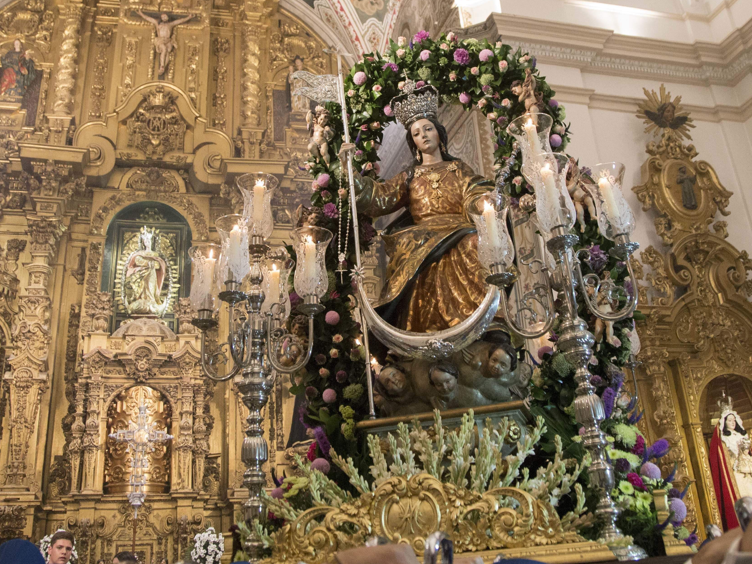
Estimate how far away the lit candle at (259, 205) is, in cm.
520.3
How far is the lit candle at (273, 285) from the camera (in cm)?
544.1
